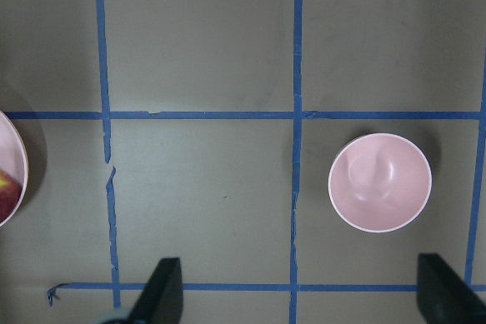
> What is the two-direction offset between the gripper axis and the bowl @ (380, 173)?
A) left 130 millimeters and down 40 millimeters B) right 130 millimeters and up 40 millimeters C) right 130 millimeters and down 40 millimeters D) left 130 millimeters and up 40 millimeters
C)
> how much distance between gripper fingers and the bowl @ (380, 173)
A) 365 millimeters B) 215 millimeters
A)
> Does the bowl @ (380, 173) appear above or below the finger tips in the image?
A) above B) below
A)
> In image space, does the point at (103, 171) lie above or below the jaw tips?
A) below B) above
B)
